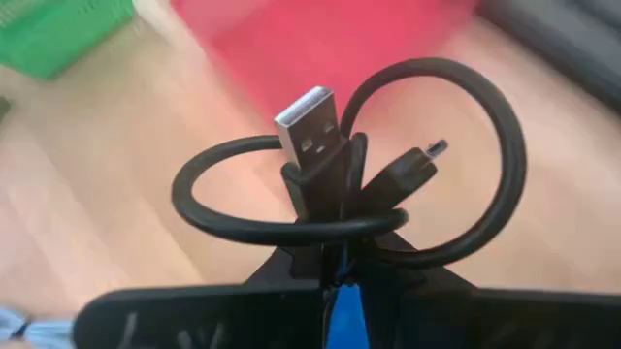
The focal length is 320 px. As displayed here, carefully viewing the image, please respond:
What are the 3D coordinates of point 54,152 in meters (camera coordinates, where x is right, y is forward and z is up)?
(-0.252, 0.306, 0.019)

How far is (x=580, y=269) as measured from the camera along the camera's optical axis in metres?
0.259

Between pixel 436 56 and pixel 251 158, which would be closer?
pixel 251 158

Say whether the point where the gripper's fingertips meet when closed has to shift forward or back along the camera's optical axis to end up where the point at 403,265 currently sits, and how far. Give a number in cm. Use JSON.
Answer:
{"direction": "back", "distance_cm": 4.3}

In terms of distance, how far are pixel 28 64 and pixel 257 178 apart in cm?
25.4

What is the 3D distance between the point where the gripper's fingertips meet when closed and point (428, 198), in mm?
199

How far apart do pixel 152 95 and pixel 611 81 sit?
0.447 meters

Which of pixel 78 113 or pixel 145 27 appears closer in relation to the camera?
pixel 78 113

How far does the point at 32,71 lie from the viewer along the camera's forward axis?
31.4 cm

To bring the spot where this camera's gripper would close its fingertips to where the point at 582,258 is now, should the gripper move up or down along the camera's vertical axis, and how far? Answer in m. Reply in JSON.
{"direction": "down", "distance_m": 0.055}

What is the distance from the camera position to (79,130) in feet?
1.027

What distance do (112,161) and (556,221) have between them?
1.352 feet

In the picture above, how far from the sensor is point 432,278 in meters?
0.062

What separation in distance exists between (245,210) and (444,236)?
0.583 ft

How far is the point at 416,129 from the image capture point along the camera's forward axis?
30.3cm

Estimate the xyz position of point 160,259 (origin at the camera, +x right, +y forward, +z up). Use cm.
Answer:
(-13.1, 27.3, -7.7)

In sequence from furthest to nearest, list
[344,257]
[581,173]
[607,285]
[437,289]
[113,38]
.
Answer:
[113,38], [581,173], [607,285], [344,257], [437,289]

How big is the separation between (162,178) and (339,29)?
0.240 m

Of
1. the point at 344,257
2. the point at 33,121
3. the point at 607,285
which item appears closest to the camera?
the point at 344,257

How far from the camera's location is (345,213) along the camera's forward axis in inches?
3.53

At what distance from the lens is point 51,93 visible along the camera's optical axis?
1.072ft

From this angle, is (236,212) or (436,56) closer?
(236,212)

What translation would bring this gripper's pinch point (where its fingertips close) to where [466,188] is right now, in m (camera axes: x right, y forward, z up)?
(0.131, 0.175, 0.003)

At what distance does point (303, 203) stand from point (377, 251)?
2.4cm

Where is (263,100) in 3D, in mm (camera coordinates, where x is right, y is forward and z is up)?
(-47, 317, 72)

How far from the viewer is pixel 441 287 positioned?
0.058 meters

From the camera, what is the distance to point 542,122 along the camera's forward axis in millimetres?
301
